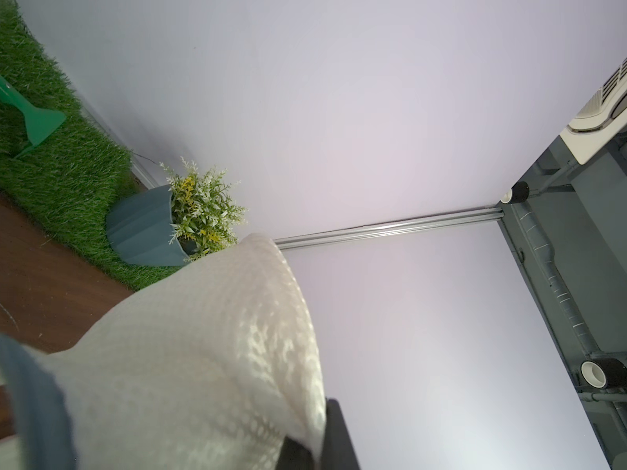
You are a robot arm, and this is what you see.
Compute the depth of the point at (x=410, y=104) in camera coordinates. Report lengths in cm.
The camera is 49.2 cm from the point at (x=410, y=104).
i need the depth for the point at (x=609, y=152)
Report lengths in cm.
Approximately 143.7 cm.
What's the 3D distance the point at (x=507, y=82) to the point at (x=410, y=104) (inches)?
Roughly 6.4 in in a straight line.
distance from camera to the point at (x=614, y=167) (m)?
About 1.419 m.
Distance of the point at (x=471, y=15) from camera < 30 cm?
no
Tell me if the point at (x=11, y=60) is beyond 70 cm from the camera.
no
